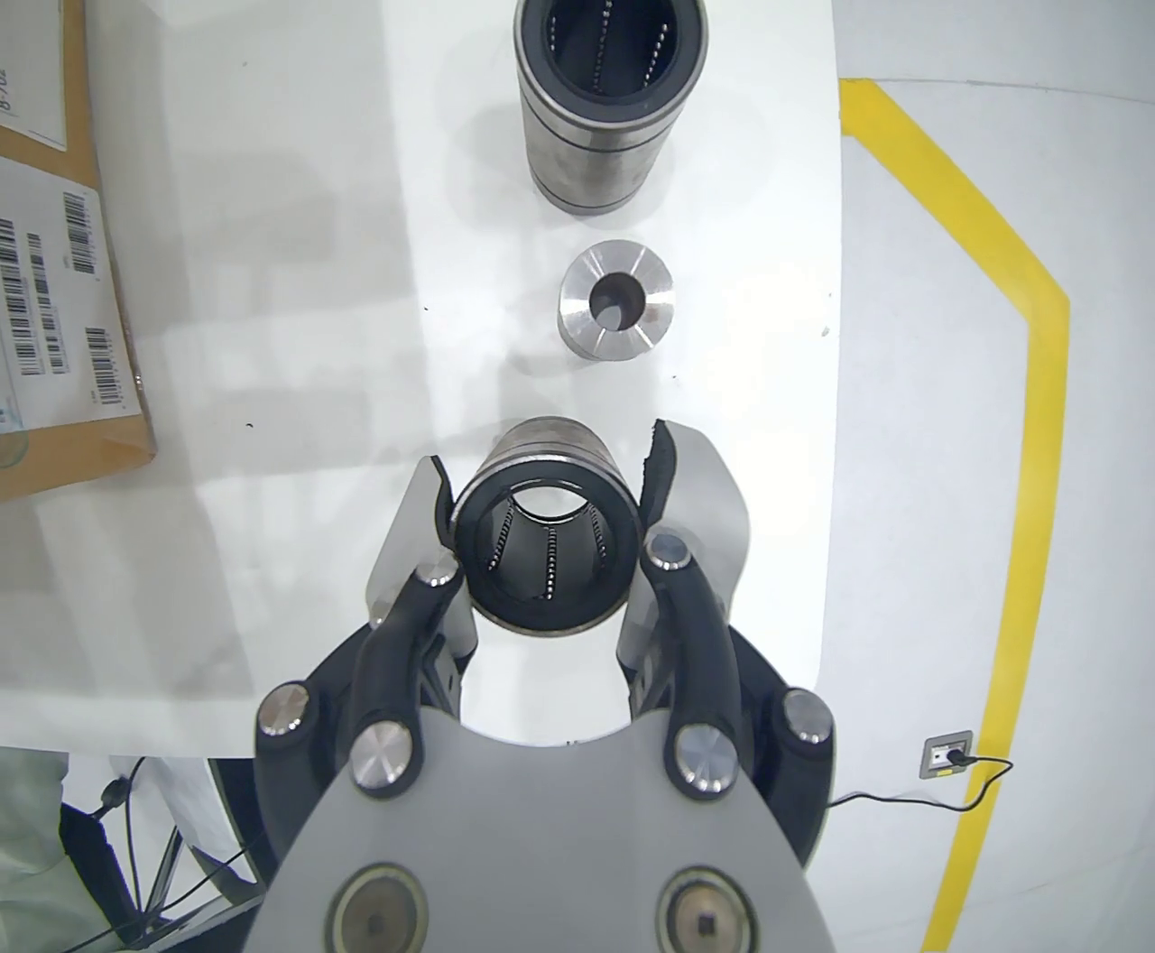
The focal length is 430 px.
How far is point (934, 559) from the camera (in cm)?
82.7
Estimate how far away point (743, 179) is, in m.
0.173
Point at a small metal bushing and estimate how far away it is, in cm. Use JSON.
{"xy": [615, 304], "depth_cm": 14.3}
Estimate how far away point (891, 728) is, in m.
0.902
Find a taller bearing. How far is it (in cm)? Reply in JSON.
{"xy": [608, 99], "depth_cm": 11.0}
